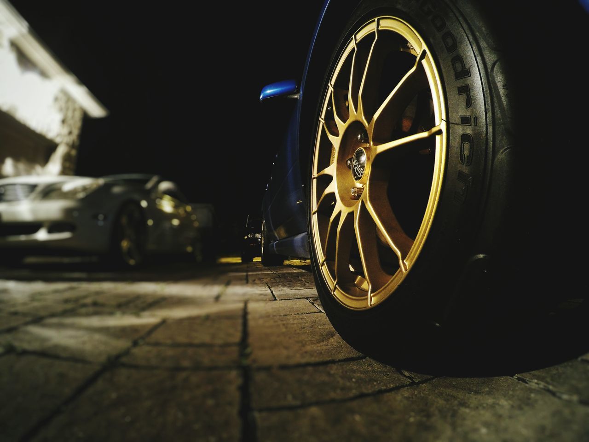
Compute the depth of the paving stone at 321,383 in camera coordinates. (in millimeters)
376 millimeters.
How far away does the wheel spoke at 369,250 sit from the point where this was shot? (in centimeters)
50.7 centimeters.
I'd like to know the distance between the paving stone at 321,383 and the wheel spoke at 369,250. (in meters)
0.209 meters.
